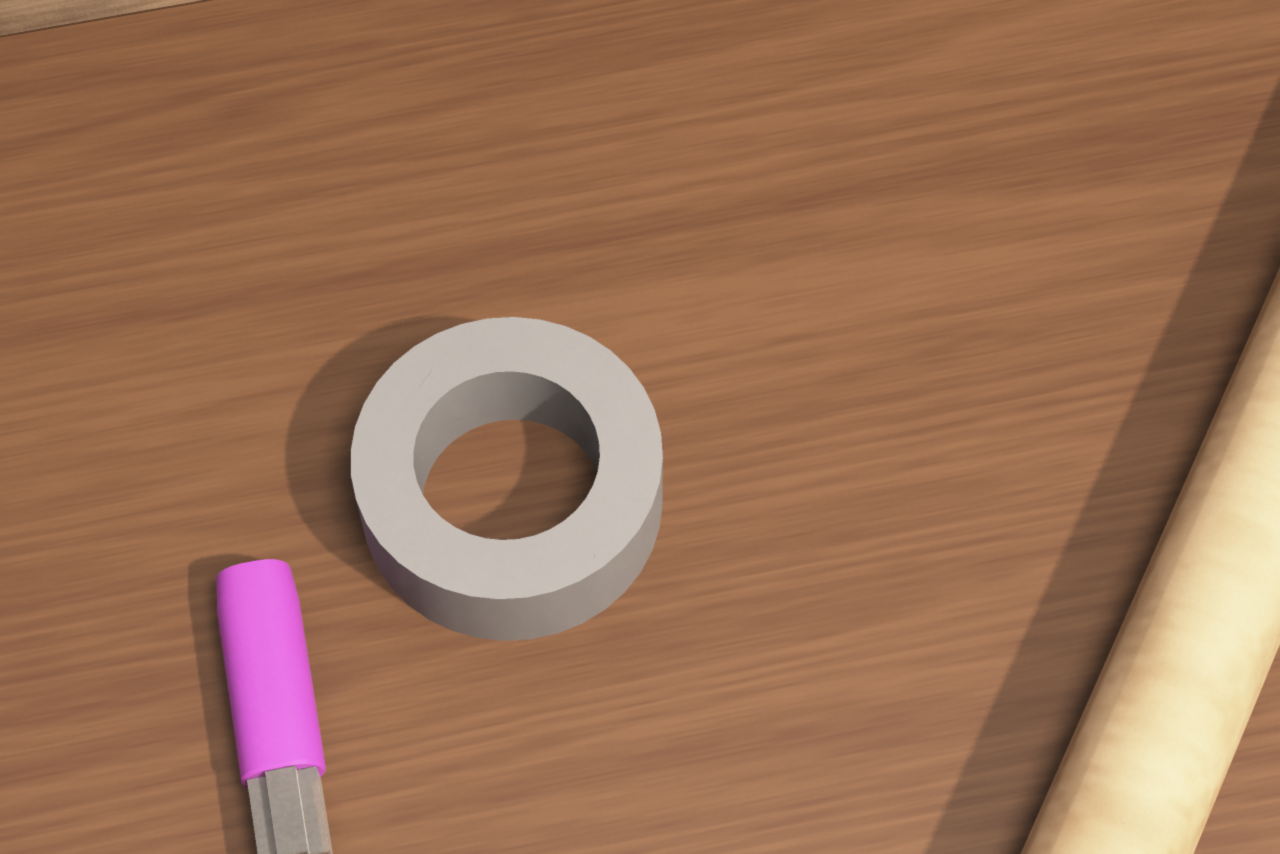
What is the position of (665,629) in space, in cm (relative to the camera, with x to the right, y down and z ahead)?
(0.4, 3.5, 45.4)

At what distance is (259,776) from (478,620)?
0.045m

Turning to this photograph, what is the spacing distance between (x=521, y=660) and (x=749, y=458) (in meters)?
0.056

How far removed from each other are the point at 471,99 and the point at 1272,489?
0.556 ft

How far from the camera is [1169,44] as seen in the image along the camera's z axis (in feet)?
1.662

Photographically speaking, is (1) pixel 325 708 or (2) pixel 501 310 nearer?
(1) pixel 325 708

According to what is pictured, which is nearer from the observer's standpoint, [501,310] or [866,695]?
[866,695]

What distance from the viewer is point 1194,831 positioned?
0.417 m

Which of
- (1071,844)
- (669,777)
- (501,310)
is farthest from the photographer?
(501,310)

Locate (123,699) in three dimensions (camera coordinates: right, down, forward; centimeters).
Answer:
(-8.9, 4.7, 44.9)

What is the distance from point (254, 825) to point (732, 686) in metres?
0.084

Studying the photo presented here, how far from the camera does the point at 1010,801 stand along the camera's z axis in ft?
1.442

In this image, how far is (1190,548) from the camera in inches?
17.10

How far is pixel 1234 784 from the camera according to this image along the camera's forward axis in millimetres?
441

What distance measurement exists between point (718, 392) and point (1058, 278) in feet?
0.221

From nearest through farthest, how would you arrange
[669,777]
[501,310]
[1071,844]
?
[1071,844] < [669,777] < [501,310]

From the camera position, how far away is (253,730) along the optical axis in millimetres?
434

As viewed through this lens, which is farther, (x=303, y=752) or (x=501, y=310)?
(x=501, y=310)

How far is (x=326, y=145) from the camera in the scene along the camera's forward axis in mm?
498

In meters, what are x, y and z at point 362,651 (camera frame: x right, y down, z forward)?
(-0.048, 0.039, 0.452)

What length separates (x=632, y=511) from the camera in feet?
1.453

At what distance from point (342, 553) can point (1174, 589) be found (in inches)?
5.66

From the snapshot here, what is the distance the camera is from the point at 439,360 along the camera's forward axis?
0.456m
